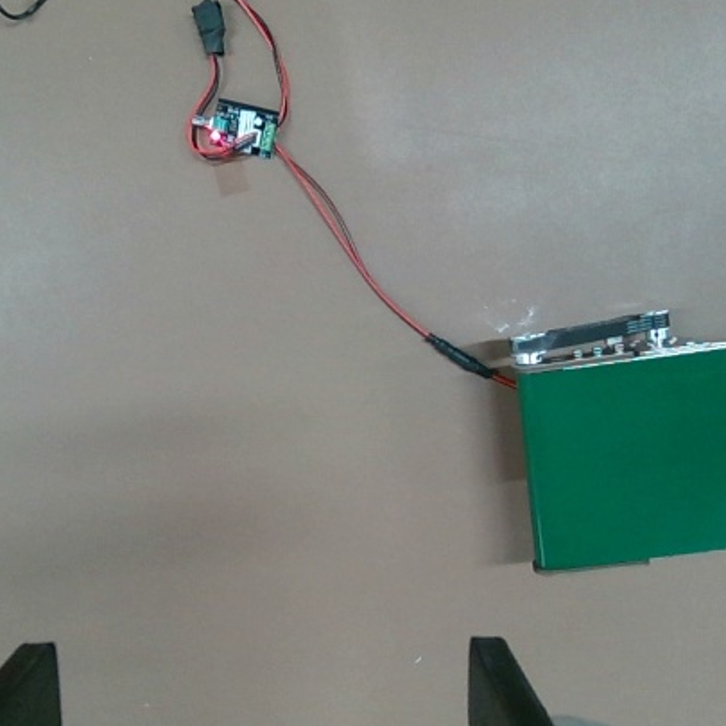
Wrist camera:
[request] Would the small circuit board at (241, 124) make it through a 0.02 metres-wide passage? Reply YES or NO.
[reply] NO.
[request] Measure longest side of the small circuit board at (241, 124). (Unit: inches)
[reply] I'd say 2.1 inches.
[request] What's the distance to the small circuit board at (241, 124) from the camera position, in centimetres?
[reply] The camera is 52.9 centimetres from the small circuit board at (241, 124).
